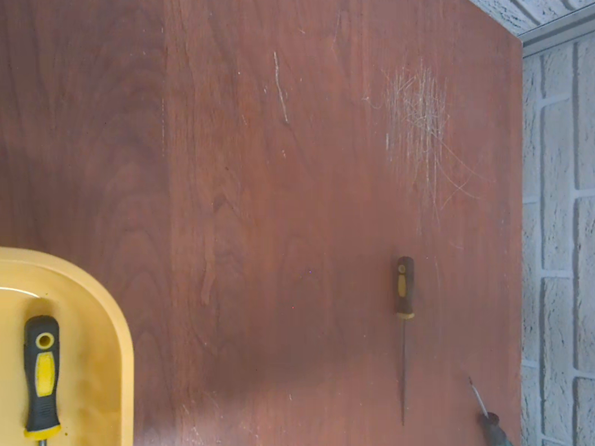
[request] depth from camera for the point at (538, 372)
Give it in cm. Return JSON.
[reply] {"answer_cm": 64.8}
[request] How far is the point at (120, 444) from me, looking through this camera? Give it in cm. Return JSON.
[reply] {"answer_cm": 16.6}
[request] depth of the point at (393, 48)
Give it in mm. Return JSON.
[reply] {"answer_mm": 432}
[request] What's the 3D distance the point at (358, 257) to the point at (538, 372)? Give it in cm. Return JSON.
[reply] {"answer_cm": 49.2}
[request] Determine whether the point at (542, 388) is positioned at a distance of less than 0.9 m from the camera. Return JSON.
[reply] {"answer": true}
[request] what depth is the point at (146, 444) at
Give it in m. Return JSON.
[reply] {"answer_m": 0.236}
